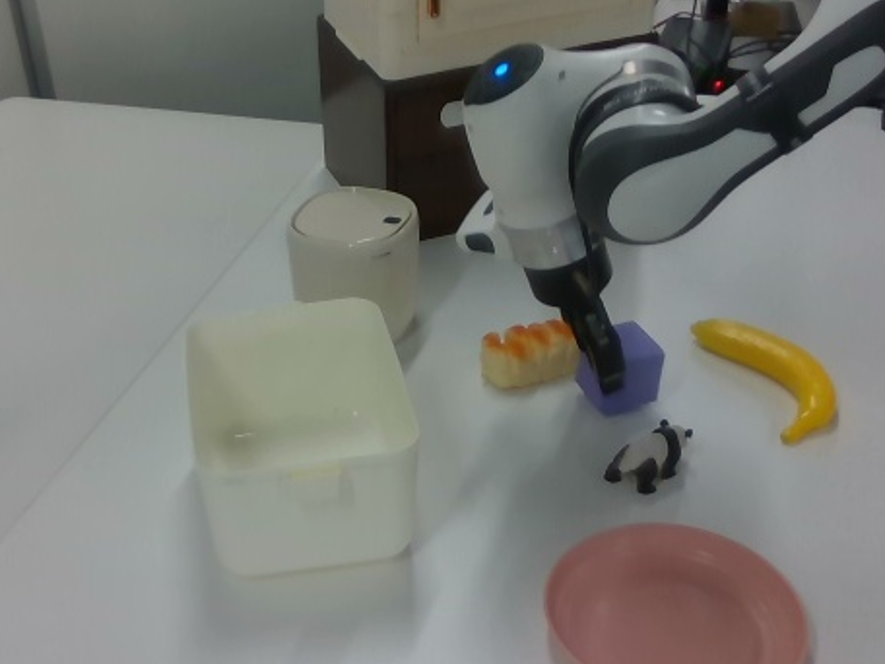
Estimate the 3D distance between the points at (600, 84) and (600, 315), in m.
0.225
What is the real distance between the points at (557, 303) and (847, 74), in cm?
32.1
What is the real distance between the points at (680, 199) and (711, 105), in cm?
6.7
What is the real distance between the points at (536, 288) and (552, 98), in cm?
19.7
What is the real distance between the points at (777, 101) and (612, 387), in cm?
36.9
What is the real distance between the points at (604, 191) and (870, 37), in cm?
19.7
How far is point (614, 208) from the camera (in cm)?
86.5
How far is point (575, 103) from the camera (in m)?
0.929
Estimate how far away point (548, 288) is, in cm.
104.6
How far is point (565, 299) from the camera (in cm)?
105.0
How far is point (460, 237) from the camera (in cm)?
106.8
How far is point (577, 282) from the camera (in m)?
1.035
